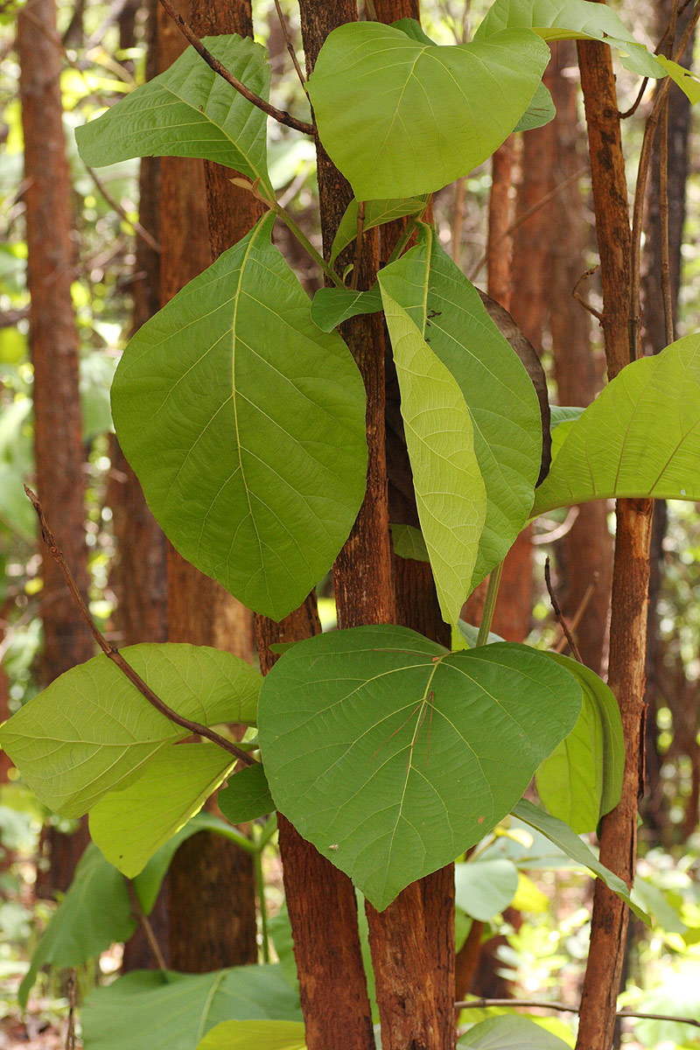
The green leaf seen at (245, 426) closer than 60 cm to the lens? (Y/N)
N.
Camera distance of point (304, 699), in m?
0.875 m.
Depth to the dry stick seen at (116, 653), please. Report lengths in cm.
92.4 cm.
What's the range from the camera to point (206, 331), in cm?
87.1 cm.
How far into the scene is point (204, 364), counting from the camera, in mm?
871 mm.
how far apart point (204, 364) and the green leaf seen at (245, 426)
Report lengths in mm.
50 mm.
